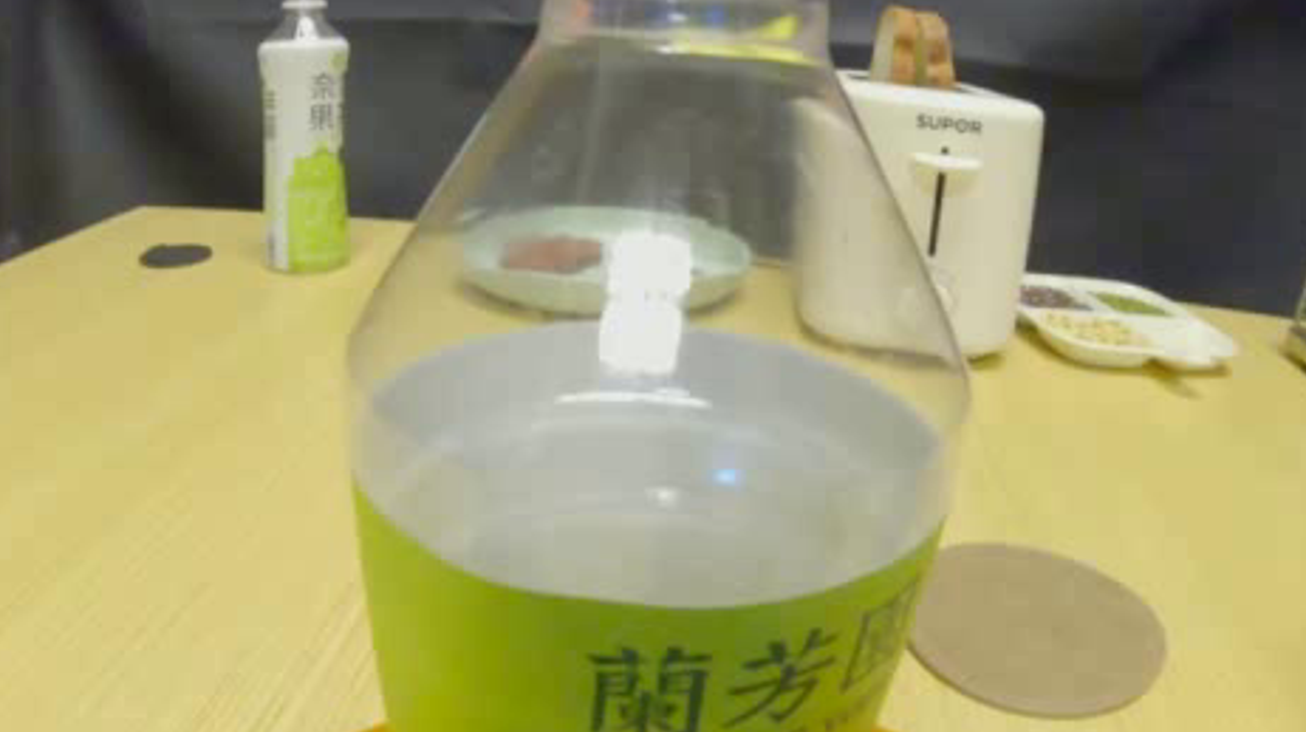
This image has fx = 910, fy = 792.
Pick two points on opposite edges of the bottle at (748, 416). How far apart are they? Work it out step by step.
Real span ≈ 5.7 cm
Edges: (350, 428), (963, 410)
Apparent span = √((963 - 350)² + (428 - 410)²) = 613 px
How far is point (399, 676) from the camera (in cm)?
8.8
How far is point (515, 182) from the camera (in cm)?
7.9
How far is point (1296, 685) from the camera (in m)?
0.221
